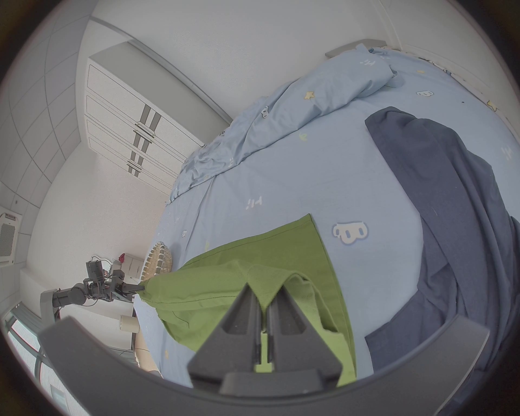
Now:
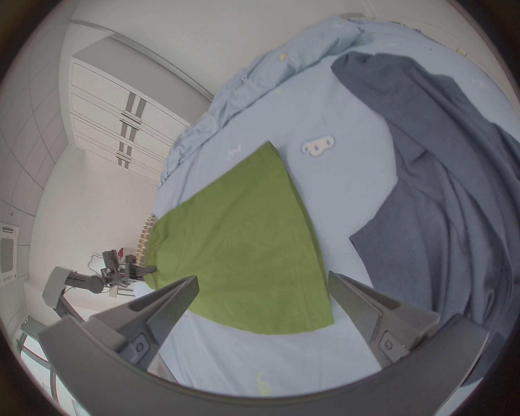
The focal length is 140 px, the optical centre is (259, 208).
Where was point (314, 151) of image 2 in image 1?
[346, 238]
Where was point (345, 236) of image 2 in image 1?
[362, 336]
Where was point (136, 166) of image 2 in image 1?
[147, 177]
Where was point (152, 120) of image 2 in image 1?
[166, 135]
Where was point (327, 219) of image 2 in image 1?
[349, 316]
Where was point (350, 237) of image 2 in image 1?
[366, 337]
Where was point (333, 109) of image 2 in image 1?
[369, 184]
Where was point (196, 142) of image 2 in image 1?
[210, 171]
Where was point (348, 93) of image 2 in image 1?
[385, 164]
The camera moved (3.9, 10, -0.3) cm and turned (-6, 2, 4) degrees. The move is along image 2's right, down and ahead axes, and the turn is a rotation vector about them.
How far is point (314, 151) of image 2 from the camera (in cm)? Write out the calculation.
In image 1: (346, 238)
Lens distortion: too large to triangulate
Depth by eye ≈ 19.3 cm
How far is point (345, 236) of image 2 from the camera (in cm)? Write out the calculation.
In image 1: (362, 336)
Lens distortion: too large to triangulate
Depth by eye ≈ 13.1 cm
